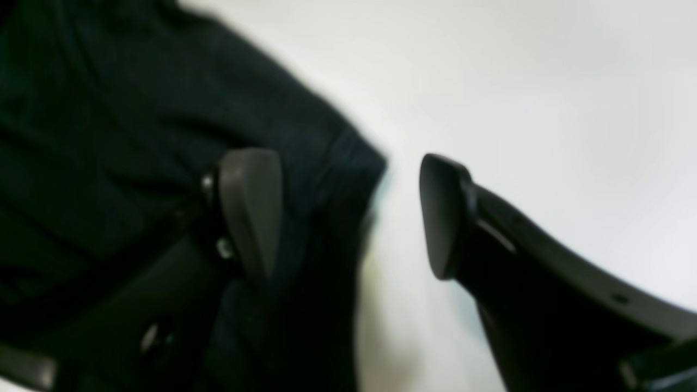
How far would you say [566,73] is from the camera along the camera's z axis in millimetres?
148

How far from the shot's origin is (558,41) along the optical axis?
15.3cm

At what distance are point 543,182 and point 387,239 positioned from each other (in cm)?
7.5

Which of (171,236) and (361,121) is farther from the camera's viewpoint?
(361,121)

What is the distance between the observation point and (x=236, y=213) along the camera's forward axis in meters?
0.079

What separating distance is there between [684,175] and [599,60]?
0.066m

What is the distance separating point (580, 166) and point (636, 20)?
9.3 cm

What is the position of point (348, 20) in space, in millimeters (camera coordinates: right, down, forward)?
(0, -100, 170)

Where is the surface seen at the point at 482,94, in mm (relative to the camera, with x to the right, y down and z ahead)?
(67, -51, 149)

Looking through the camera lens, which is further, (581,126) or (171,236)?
(581,126)

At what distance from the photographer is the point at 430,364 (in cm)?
11.8

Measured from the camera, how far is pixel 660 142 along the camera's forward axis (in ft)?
0.436

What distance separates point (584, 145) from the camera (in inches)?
5.36

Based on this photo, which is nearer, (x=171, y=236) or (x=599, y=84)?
(x=171, y=236)

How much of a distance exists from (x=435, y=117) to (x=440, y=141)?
0.044 feet

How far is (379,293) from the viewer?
0.126 metres

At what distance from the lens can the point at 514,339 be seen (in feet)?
0.225
